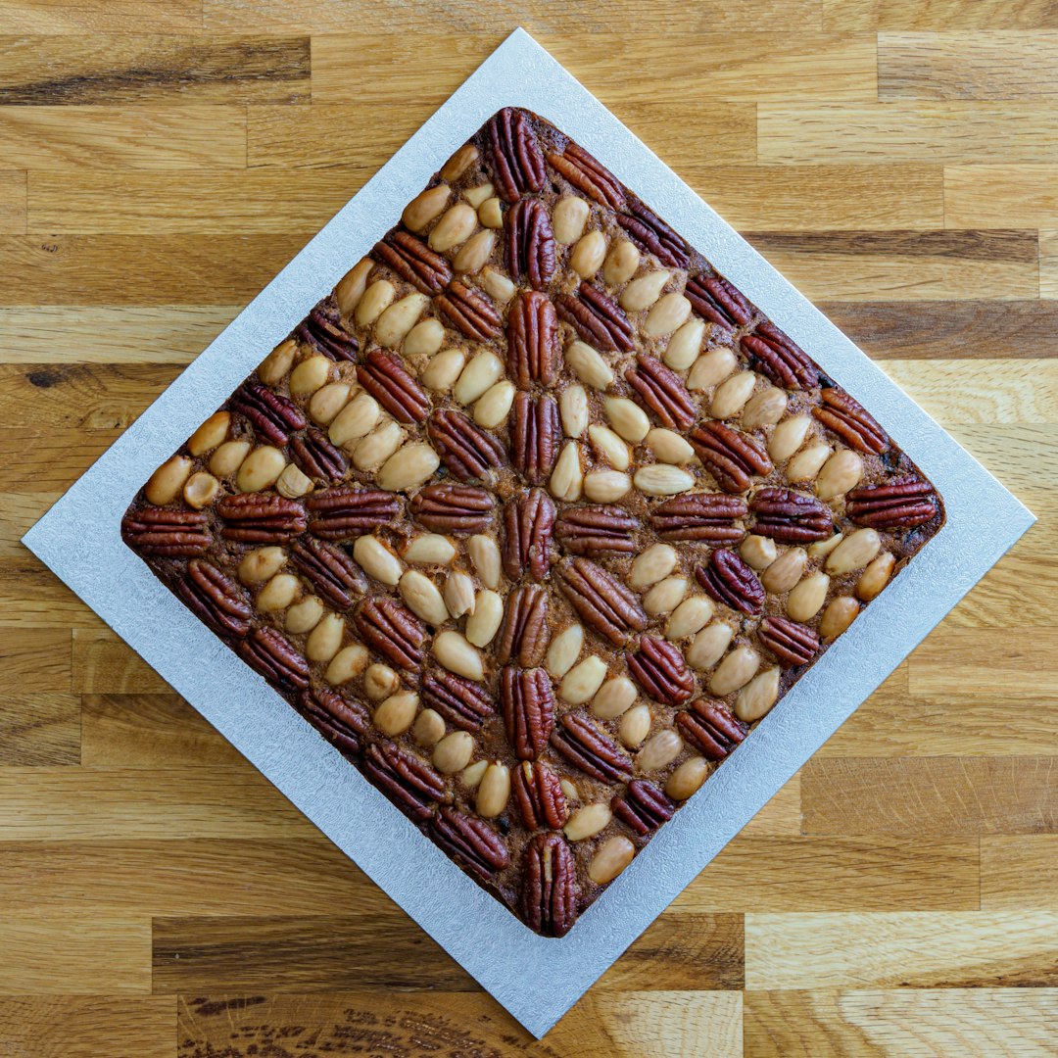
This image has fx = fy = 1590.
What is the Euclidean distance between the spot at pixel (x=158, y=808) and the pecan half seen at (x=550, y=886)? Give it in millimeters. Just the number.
156
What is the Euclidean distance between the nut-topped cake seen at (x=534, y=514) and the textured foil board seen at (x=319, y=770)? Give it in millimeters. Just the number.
132
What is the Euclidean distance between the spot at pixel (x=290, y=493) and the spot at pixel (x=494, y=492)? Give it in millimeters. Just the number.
70
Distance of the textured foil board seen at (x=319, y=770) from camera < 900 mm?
Yes.
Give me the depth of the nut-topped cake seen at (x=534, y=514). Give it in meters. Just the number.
0.541
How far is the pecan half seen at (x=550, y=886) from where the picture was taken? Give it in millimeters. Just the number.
543
